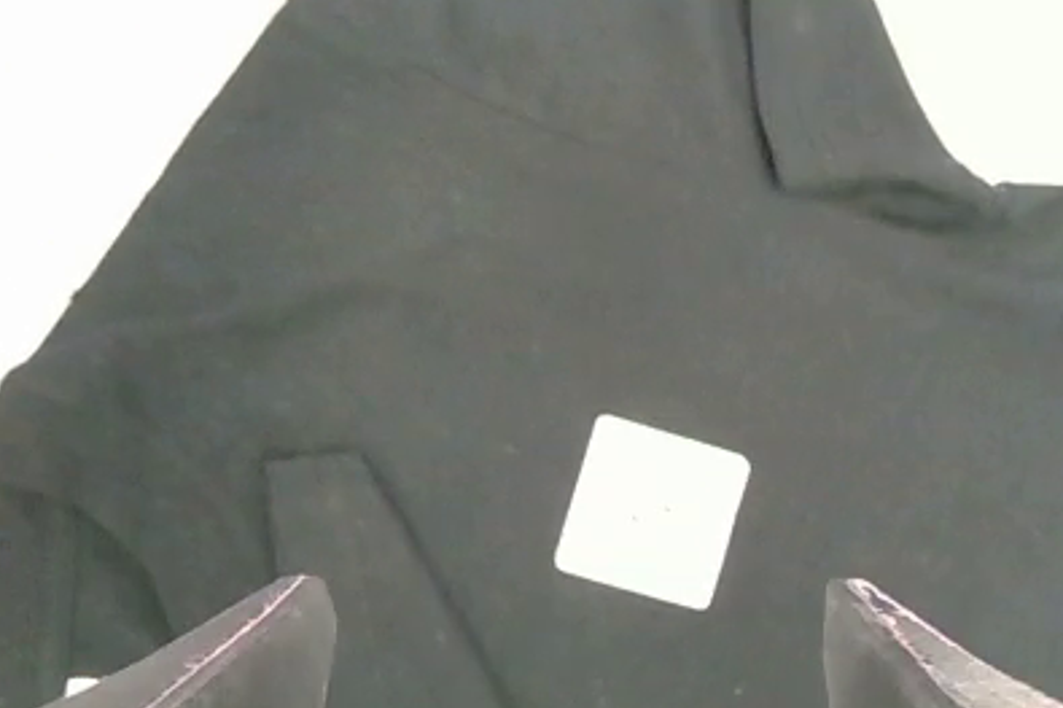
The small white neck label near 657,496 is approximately 5.3 centimeters in width.
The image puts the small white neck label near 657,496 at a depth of 33.1 centimeters.
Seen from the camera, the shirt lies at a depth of 32.6 centimeters.
